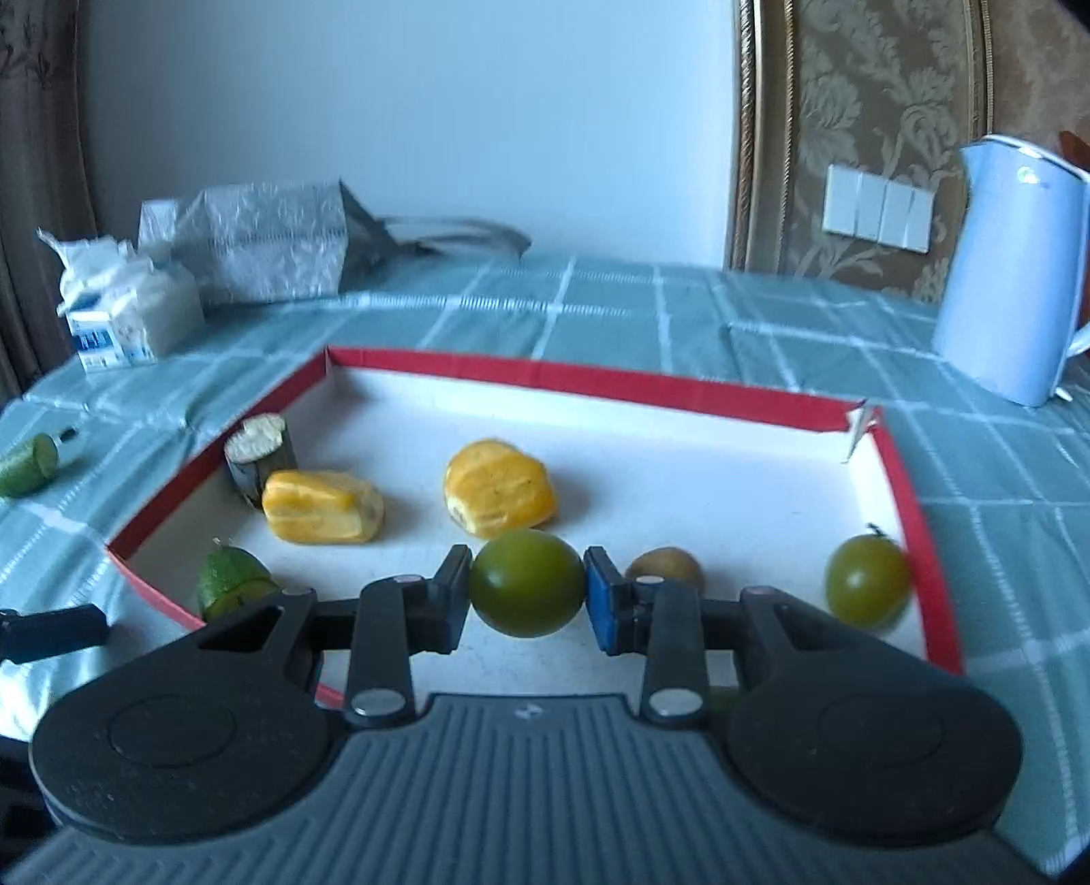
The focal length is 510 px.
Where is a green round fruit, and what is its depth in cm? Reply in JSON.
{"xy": [528, 582], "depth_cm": 11.9}
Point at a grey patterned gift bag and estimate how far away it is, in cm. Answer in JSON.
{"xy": [255, 244], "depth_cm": 45.0}
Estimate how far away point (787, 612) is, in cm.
7.6
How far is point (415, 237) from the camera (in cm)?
56.0
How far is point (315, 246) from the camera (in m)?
0.452
